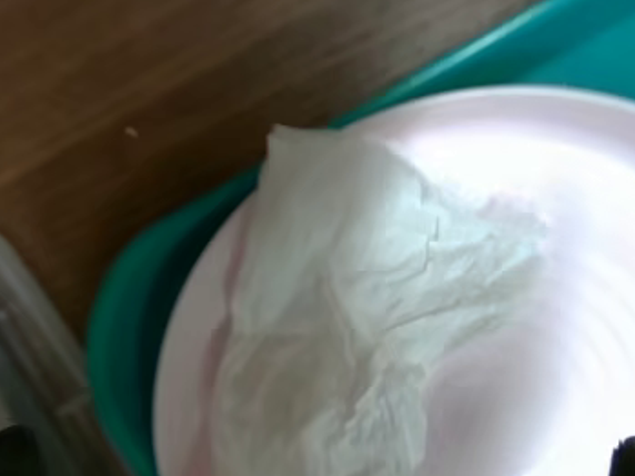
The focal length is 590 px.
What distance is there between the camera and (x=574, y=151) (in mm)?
152

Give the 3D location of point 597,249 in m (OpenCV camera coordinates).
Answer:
(0.078, 0.003, 0.163)

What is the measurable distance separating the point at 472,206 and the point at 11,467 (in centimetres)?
12.2

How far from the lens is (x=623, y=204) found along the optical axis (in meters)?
0.157

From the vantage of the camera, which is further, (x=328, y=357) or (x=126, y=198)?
(x=126, y=198)

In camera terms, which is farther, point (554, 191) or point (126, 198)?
point (126, 198)

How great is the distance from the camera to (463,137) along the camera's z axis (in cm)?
15.2

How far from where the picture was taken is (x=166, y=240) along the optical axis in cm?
16.5

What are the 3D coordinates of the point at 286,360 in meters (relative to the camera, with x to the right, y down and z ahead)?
(-0.008, 0.033, 0.159)

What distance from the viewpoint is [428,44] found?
166 millimetres

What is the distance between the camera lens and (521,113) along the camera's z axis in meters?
0.148

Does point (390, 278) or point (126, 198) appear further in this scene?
point (126, 198)

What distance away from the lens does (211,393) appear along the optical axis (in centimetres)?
16.3

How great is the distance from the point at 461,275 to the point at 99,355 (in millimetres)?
106

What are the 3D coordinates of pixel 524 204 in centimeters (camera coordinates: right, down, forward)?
(5.7, -0.9, 16.1)

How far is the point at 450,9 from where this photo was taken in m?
0.164

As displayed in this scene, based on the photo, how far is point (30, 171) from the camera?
182 mm

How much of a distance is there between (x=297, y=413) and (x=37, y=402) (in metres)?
0.084

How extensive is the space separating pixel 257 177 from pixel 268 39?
0.042m

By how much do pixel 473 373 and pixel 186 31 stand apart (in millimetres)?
130
